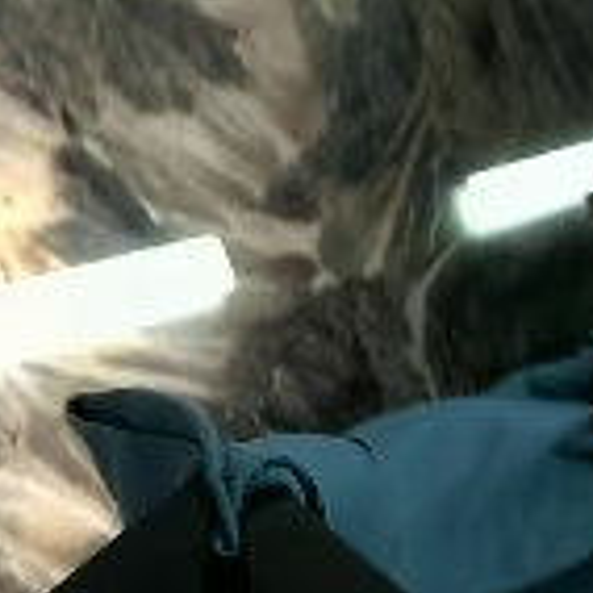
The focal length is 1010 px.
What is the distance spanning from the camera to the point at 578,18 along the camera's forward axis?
34.17 inches

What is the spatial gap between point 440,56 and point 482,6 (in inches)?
3.02

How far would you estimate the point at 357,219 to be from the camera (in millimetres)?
683

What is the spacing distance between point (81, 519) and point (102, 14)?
0.315m

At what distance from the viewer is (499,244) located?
0.742 meters

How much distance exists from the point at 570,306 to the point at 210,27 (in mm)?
330

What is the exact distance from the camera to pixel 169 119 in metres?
0.631

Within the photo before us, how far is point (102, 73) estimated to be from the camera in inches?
24.28

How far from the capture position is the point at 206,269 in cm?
61.1

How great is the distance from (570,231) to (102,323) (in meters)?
0.391

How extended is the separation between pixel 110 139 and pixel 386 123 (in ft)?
0.700

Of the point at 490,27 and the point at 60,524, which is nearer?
the point at 60,524

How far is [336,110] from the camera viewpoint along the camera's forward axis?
0.704 metres

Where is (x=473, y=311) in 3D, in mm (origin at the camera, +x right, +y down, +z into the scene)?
(123, 10, 710)

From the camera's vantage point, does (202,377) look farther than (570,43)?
No

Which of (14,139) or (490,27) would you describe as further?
(490,27)

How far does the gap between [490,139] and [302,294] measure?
224 mm

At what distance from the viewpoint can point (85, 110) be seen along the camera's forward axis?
603 mm

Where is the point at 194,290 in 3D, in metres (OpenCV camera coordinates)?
(-0.061, -0.004, 0.602)

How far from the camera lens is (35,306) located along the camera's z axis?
54.7 cm

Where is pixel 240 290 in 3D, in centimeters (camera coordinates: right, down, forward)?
(-3.5, -0.4, 61.8)
